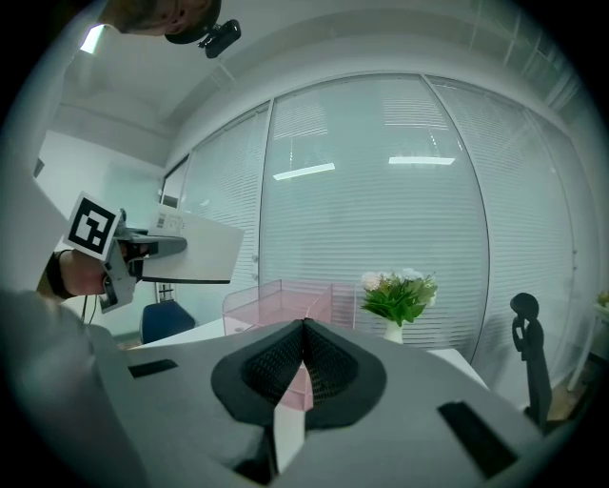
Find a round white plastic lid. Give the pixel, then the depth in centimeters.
no round white plastic lid in view

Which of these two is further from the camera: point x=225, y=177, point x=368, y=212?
point x=225, y=177

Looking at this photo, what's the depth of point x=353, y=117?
61 cm

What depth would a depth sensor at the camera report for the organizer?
54 cm

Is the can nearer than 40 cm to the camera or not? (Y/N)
no can in this image

